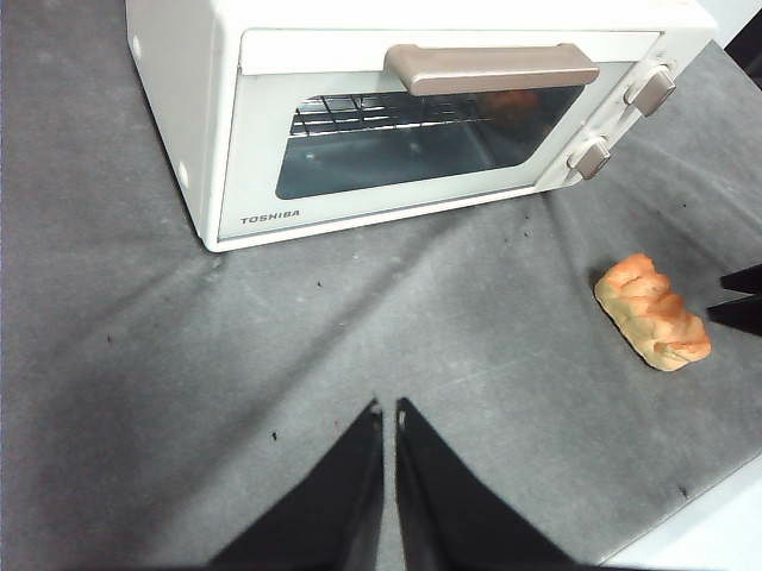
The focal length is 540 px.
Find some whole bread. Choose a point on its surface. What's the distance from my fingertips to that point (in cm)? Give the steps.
Where the fingertips would meet: pixel (389, 395), depth: about 13.3 cm
Whole bread: pixel (651, 311), depth: about 46.3 cm
Forward = object depth - fingertip depth = 46.3 - 13.3 = 33.0 cm
Right of the fingertips: about 22.3 cm
Down from the fingertips: about -0.6 cm
Distance = sqrt(forward^2 + right^2 + down^2) = sqrt(33.0^2 + 22.3^2 + (-0.6)^2) = 39.8 cm
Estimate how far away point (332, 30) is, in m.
0.25
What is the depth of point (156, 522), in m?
0.30
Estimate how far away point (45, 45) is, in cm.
44.5
